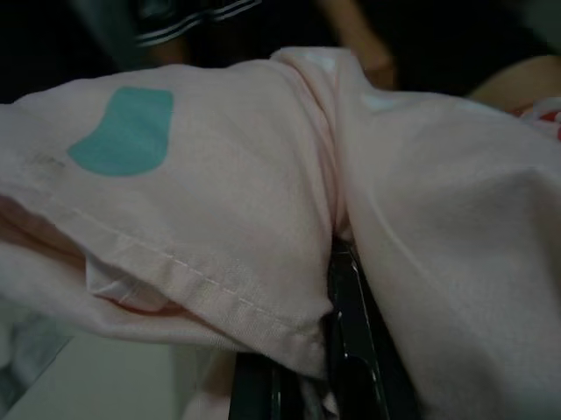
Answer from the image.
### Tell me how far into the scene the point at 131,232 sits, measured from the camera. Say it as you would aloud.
six centimetres

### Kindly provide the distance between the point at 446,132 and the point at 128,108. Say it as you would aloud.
seven centimetres

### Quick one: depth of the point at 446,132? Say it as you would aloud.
eight centimetres

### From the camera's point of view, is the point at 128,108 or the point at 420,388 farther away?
the point at 128,108

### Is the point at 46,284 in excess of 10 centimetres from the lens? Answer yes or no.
no

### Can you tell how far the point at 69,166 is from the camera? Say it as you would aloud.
seven centimetres

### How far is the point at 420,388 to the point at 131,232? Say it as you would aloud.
six centimetres

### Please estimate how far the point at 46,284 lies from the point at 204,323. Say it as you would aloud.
three centimetres

